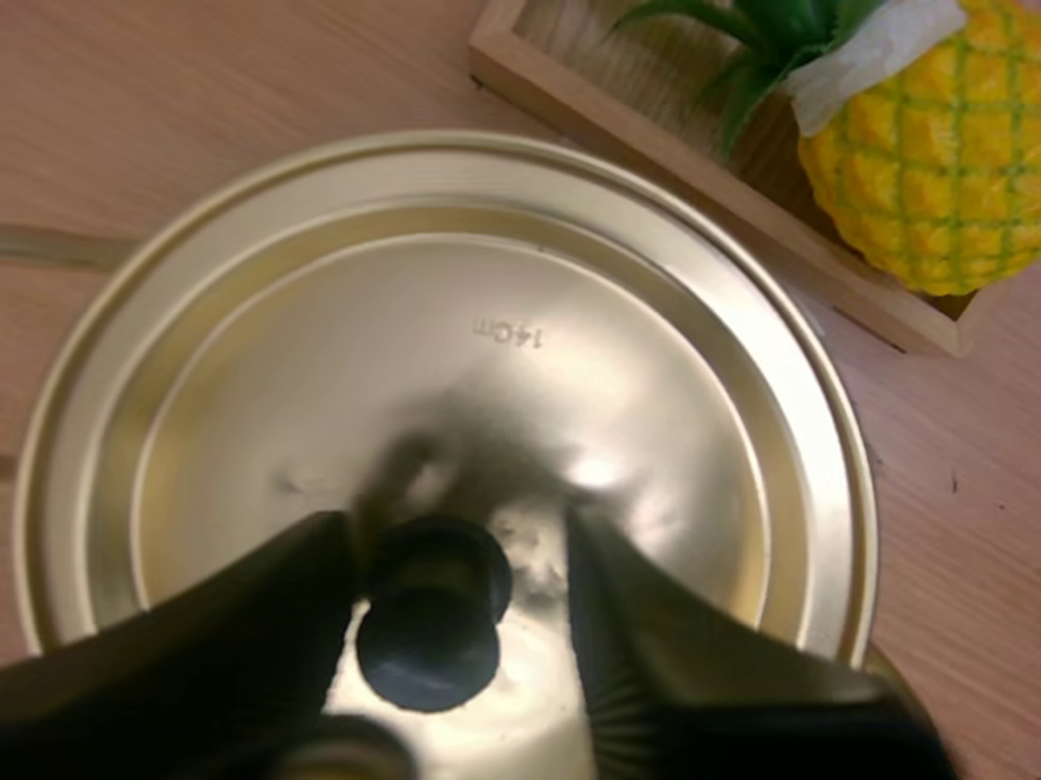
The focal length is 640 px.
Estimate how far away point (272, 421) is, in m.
0.14
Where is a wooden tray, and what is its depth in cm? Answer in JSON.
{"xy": [615, 90], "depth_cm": 18.0}
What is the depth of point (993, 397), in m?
0.20
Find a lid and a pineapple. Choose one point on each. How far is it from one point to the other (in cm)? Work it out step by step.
Lid: at (482, 329), depth ~ 13.6 cm
Pineapple: at (923, 166), depth ~ 13.6 cm
Difference in the image plane ~ 10.2 cm
Depth difference = 13.6 - 13.6 = 0.0 cm
Distance = sqrt(difference in the image plane**2 + depth difference**2) = sqrt(10.2**2 + 0.0**2) = 10.2 cm
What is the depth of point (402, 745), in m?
0.14
